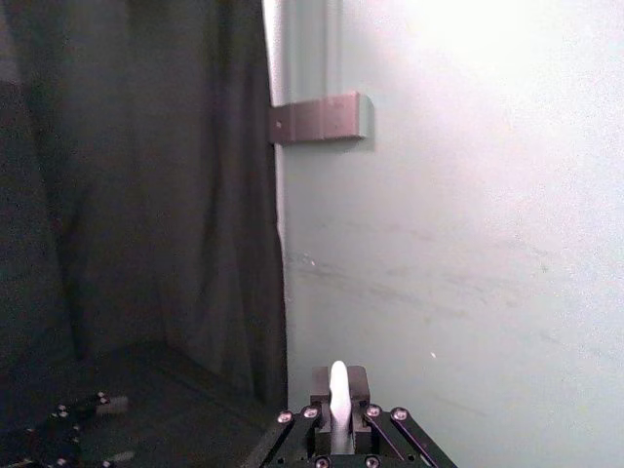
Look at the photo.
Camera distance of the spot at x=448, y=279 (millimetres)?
Roughly 742 millimetres.
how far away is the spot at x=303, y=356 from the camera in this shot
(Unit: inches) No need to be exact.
Roughly 41 inches.
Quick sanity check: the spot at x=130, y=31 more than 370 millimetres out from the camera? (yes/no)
Yes.
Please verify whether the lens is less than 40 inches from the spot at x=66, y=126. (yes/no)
Yes.
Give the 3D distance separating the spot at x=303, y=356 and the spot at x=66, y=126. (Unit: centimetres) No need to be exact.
Roughly 77 centimetres.
